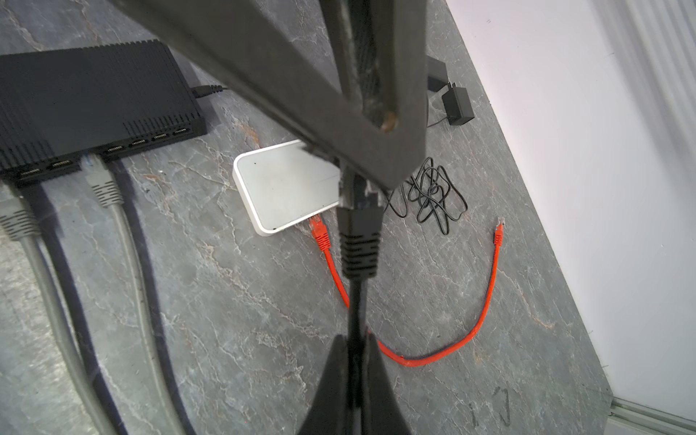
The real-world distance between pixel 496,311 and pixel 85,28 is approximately 53.5 cm.
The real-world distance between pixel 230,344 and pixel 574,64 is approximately 59.6 cm.
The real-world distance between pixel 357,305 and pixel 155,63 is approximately 23.1 cm.
